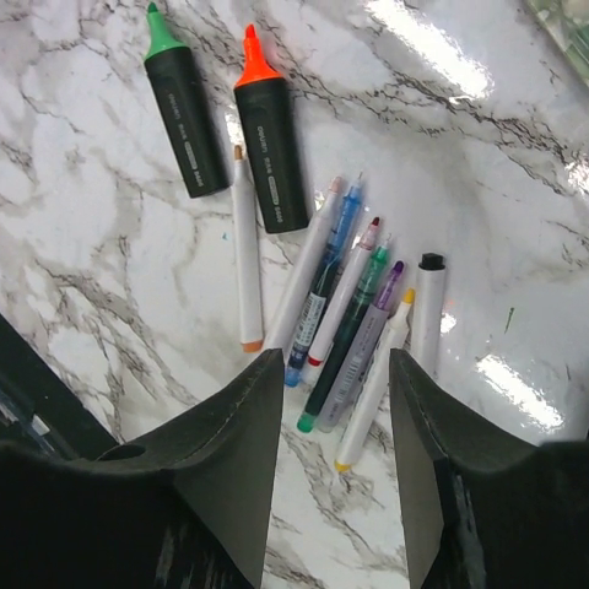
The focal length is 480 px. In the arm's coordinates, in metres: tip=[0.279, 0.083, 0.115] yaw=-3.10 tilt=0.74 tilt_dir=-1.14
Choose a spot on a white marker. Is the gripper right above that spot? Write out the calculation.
White marker: pixel (396, 328)
Where the gripper would land: (406, 300)
Error right in the picture ≈ -0.005 m
Error up in the picture ≈ -0.015 m
Picture right, in the arm's axes = (cos(yaw), sin(yaw)) = (cos(-3.10), sin(-3.10)) = (-0.999, -0.042)
Picture up, in the arm's axes = (-sin(yaw), cos(yaw)) = (0.042, -0.999)
Move = error right · picture right + error up · picture up = -0.005 · (-0.999, -0.042) + (-0.015) · (0.042, -0.999) = (0.004, 0.015) m
Goal = tip + move = (0.279, 0.083) + (0.004, 0.015) = (0.283, 0.098) m
Length of the move = √(0.004² + 0.015²) = 0.016 m
Lined up (within 0.02 m)? 0.016 < 0.02, so yes
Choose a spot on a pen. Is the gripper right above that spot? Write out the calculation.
Pen: pixel (367, 287)
Where the gripper would land: (406, 300)
Error right in the picture ≈ -0.020 m
Error up in the picture ≈ 0.005 m
Picture right, in the arm's axes = (cos(yaw), sin(yaw)) = (cos(-3.10), sin(-3.10)) = (-0.999, -0.042)
Picture up, in the arm's axes = (-sin(yaw), cos(yaw)) = (0.042, -0.999)
Move = error right · picture right + error up · picture up = -0.020 · (-0.999, -0.042) + 0.005 · (0.042, -0.999) = (0.020, -0.004) m
Goal = tip + move = (0.279, 0.083) + (0.020, -0.004) = (0.299, 0.079) m
Length of the move = √(0.020² + (-0.004)²) = 0.02040 m
Lined up (within 0.02 m)? 0.02040 ≥ 0.02, so no
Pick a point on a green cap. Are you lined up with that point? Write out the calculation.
Green cap: pixel (162, 42)
Where the gripper would land: (406, 300)
Error right in the picture ≈ -0.125 m
Error up in the picture ≈ 0.128 m
Picture right, in the arm's axes = (cos(yaw), sin(yaw)) = (cos(-3.10), sin(-3.10)) = (-0.999, -0.042)
Picture up, in the arm's axes = (-sin(yaw), cos(yaw)) = (0.042, -0.999)
Move = error right · picture right + error up · picture up = -0.125 · (-0.999, -0.042) + 0.128 · (0.042, -0.999) = (0.130, -0.123) m
Goal = tip + move = (0.279, 0.083) + (0.130, -0.123) = (0.409, -0.040) m
Length of the move = √(0.130² + (-0.123)²) = 0.179 m
Lined up (within 0.02 m)? 0.179 ≥ 0.02, so no
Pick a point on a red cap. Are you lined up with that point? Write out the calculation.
Red cap: pixel (258, 70)
Where the gripper would land: (406, 300)
Error right in the picture ≈ -0.071 m
Error up in the picture ≈ 0.110 m
Picture right, in the arm's axes = (cos(yaw), sin(yaw)) = (cos(-3.10), sin(-3.10)) = (-0.999, -0.042)
Picture up, in the arm's axes = (-sin(yaw), cos(yaw)) = (0.042, -0.999)
Move = error right · picture right + error up · picture up = -0.071 · (-0.999, -0.042) + 0.110 · (0.042, -0.999) = (0.076, -0.107) m
Goal = tip + move = (0.279, 0.083) + (0.076, -0.107) = (0.355, -0.024) m
Length of the move = √(0.076² + (-0.107)²) = 0.131 m
Lined up (within 0.02 m)? 0.131 ≥ 0.02, so no
